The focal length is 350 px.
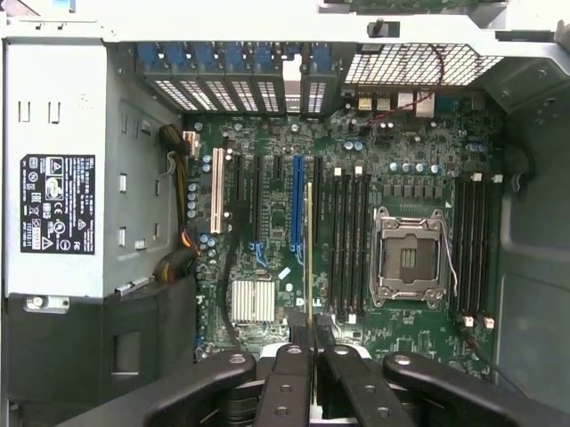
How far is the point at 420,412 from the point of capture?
0.096 meters

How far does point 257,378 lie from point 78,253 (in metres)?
0.180

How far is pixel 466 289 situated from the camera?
0.354 metres

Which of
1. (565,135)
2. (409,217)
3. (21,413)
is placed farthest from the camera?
(409,217)

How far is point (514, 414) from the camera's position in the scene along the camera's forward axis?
76mm

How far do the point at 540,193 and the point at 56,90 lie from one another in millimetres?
381

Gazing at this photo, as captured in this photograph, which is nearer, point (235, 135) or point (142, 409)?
point (142, 409)

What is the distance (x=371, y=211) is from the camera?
0.360 meters

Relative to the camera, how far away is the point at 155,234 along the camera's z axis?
1.022 feet

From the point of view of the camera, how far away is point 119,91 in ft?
0.784

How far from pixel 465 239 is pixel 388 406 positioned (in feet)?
1.043

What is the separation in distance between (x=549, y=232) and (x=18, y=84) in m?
0.409

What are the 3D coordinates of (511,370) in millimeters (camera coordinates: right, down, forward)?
(217, 145, 330)

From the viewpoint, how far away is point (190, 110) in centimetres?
35.5

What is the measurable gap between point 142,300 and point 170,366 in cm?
7.3

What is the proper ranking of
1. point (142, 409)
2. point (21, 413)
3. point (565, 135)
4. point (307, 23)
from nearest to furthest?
point (142, 409), point (307, 23), point (21, 413), point (565, 135)

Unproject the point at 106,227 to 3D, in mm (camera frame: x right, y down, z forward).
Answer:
(-117, 6, 229)

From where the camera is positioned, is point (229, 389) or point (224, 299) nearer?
point (229, 389)

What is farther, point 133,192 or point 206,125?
point 206,125

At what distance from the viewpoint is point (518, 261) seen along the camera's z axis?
32.8cm

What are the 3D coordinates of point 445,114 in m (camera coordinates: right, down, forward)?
(0.164, -0.106, 0.354)

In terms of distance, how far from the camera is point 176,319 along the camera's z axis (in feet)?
0.963

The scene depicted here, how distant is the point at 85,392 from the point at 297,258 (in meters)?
0.208
